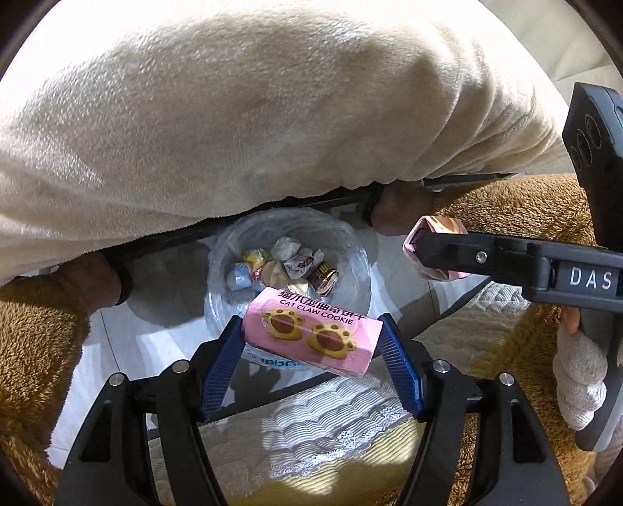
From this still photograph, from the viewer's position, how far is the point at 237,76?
2.28 inches

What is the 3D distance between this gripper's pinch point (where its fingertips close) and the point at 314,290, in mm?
329

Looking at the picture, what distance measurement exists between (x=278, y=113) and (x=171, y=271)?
1.443ft

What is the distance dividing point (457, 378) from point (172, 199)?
0.154 metres

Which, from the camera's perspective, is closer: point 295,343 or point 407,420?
point 295,343

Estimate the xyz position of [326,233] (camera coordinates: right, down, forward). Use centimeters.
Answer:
(2.2, -4.3, 38.7)

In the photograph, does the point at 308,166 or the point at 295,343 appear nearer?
the point at 295,343

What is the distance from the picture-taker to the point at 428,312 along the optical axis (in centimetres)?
57.7

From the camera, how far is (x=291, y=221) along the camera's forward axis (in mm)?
377

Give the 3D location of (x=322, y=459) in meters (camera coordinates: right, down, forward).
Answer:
(0.011, 0.211, 0.190)

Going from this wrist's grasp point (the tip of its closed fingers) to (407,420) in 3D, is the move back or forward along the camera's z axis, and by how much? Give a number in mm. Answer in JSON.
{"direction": "forward", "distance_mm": 86}

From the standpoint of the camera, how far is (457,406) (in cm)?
5.1

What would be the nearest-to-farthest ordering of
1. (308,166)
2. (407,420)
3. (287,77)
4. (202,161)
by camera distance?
(287,77)
(202,161)
(308,166)
(407,420)

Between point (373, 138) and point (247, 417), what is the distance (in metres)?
0.380

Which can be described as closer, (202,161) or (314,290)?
(202,161)

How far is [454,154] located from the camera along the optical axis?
160mm

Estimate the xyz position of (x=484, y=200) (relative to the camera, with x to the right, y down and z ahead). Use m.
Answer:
(0.222, -0.076, 0.246)

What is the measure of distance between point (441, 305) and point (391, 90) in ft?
2.083

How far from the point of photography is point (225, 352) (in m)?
0.085

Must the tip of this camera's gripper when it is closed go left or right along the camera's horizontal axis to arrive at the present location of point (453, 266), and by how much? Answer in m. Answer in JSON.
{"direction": "right", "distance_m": 0.068}

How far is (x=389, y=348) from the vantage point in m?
0.096

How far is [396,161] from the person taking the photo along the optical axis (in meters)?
0.158

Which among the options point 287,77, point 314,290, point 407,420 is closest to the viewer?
point 287,77

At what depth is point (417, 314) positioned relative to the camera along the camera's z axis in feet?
1.857

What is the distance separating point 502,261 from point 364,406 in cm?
28.0

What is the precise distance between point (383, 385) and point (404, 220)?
27.2 centimetres

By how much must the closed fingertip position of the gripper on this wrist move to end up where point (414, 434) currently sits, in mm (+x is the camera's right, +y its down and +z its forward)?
(109, 153, 60)
